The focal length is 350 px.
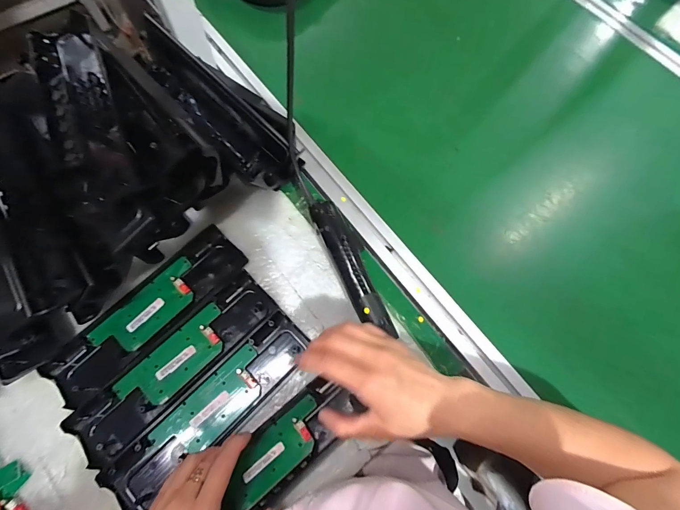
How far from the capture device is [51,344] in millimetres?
386

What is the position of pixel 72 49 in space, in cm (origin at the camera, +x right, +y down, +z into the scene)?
(-30.3, -23.4, 39.5)

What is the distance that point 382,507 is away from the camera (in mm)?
238

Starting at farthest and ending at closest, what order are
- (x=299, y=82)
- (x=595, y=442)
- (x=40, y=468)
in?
1. (x=299, y=82)
2. (x=40, y=468)
3. (x=595, y=442)

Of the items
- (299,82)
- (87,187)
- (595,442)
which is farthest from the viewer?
(299,82)

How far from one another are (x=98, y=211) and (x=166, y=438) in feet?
0.816

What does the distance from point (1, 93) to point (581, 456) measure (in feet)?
2.238

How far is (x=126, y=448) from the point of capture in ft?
1.195

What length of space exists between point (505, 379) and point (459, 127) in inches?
15.25

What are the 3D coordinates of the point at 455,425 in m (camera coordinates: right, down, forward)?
(0.098, 0.145, 0.295)

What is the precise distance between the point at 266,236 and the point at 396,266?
0.596 feet

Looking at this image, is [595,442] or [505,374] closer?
[595,442]

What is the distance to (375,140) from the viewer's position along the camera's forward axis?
1.878ft

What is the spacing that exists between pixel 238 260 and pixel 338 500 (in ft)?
0.960

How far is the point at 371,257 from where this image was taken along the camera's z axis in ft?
1.560

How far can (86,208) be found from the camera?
0.330 meters

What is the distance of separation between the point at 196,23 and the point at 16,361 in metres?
0.458

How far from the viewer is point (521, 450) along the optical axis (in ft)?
0.961

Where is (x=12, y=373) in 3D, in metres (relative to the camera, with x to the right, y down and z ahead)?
(-0.348, 0.127, 0.370)

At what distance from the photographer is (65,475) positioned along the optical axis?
36.6 cm

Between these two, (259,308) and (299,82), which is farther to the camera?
(299,82)

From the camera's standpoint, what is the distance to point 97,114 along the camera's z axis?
36.1 centimetres

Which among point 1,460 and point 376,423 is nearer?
point 376,423
